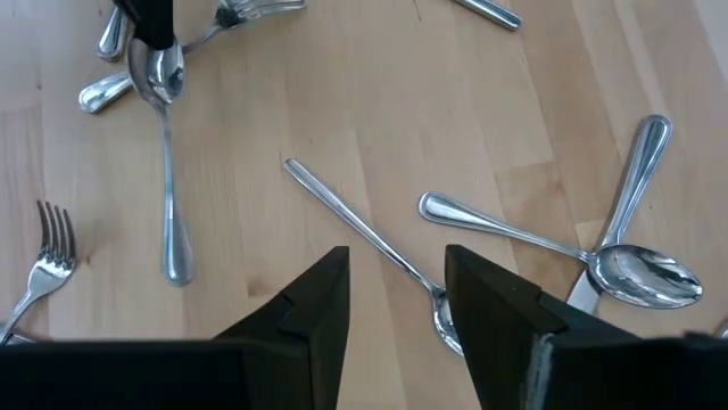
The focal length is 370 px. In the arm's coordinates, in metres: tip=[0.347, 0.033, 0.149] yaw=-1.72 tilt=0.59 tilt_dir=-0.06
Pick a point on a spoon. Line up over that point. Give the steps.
Spoon: at (638, 273)
Spot straight below the gripper: (389, 277)
Error right in the image ≈ 0.157 m
Error up in the image ≈ 0.003 m
Image right, in the arm's axes = (cos(yaw), sin(yaw)) = (cos(-1.72), sin(-1.72)) = (-0.149, -0.989)
Image up, in the arm's axes = (-sin(yaw), cos(yaw)) = (0.989, -0.149)
Move = error right × image right + error up × image up = 0.157 × (-0.149, -0.989) + 0.003 × (0.989, -0.149) = (-0.020, -0.156) m
Target = tip + move = (0.347, 0.033) + (-0.020, -0.156) = (0.327, -0.123) m
Length of the move = √((-0.020)² + (-0.156)²) = 0.157 m
Lined up before moving (within 0.02 m)? 0.157 ≥ 0.02, so no
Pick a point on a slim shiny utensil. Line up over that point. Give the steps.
Slim shiny utensil: at (297, 170)
Spot straight below the gripper: (389, 277)
Error right in the image ≈ -0.066 m
Error up in the image ≈ 0.076 m
Image right, in the arm's axes = (cos(yaw), sin(yaw)) = (cos(-1.72), sin(-1.72)) = (-0.149, -0.989)
Image up, in the arm's axes = (-sin(yaw), cos(yaw)) = (0.989, -0.149)
Move = error right × image right + error up × image up = -0.066 × (-0.149, -0.989) + 0.076 × (0.989, -0.149) = (0.085, 0.054) m
Target = tip + move = (0.347, 0.033) + (0.085, 0.054) = (0.432, 0.087) m
Length of the move = √(0.085² + 0.054²) = 0.101 m
Lined up before moving (within 0.02 m)? 0.101 ≥ 0.02, so no
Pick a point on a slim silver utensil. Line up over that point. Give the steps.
Slim silver utensil: at (54, 267)
Spot straight below the gripper: (389, 277)
Error right in the image ≈ -0.233 m
Error up in the image ≈ 0.005 m
Image right, in the arm's axes = (cos(yaw), sin(yaw)) = (cos(-1.72), sin(-1.72)) = (-0.149, -0.989)
Image up, in the arm's axes = (-sin(yaw), cos(yaw)) = (0.989, -0.149)
Move = error right × image right + error up × image up = -0.233 × (-0.149, -0.989) + 0.005 × (0.989, -0.149) = (0.040, 0.230) m
Target = tip + move = (0.347, 0.033) + (0.040, 0.230) = (0.387, 0.263) m
Length of the move = √(0.040² + 0.230²) = 0.233 m
Lined up before moving (within 0.02 m)? 0.233 ≥ 0.02, so no
